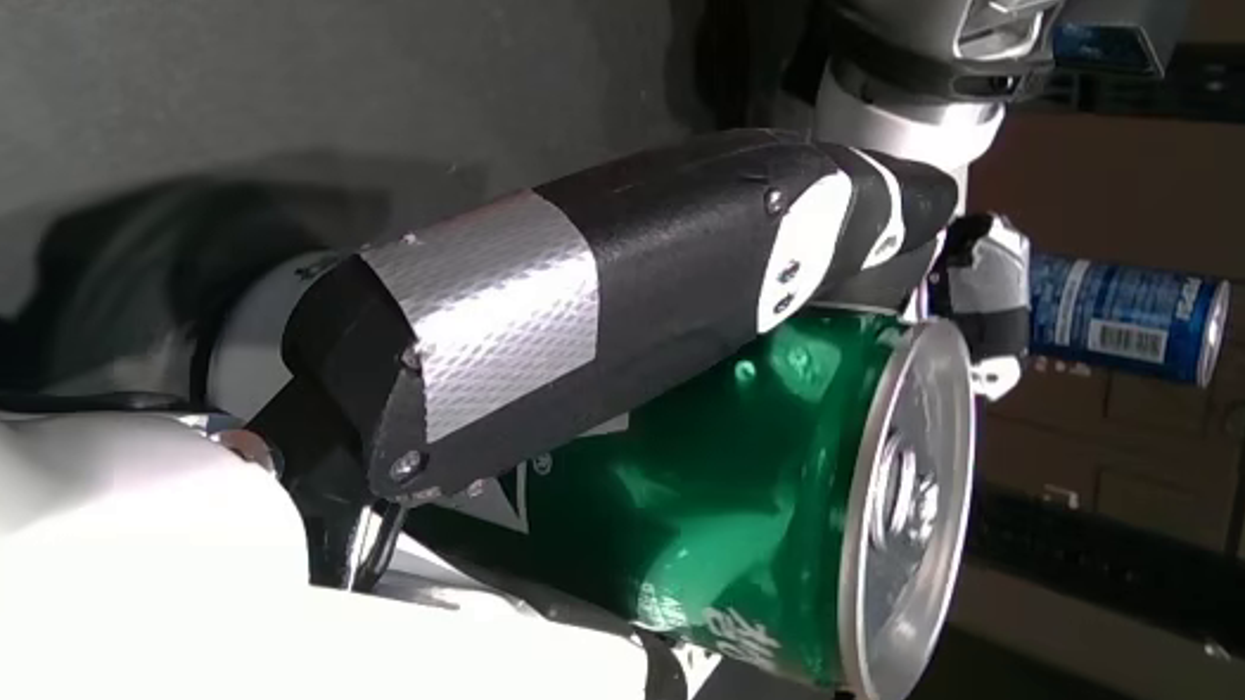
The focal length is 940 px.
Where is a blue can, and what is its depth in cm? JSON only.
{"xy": [1125, 319], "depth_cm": 43.2}
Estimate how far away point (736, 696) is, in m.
0.413
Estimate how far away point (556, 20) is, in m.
0.254
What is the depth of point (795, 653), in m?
0.122
